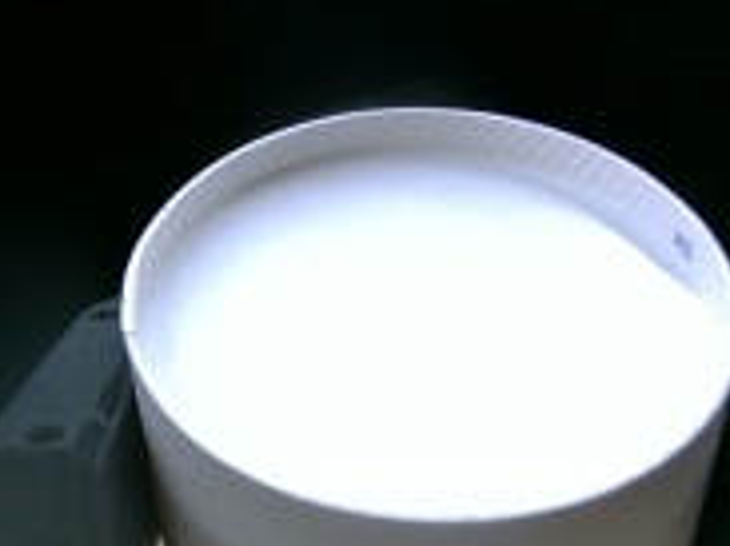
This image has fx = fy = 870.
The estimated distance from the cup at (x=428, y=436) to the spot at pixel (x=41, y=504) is 3.2 cm.
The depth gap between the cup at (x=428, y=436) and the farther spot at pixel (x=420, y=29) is 131.3 cm.
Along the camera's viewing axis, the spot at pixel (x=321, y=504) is 6.3 cm out.
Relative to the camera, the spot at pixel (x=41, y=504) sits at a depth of 6.9 cm.
